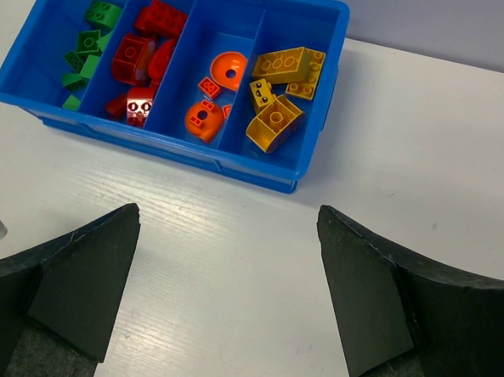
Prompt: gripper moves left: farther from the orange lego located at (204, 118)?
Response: no

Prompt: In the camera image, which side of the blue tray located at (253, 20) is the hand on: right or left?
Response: left

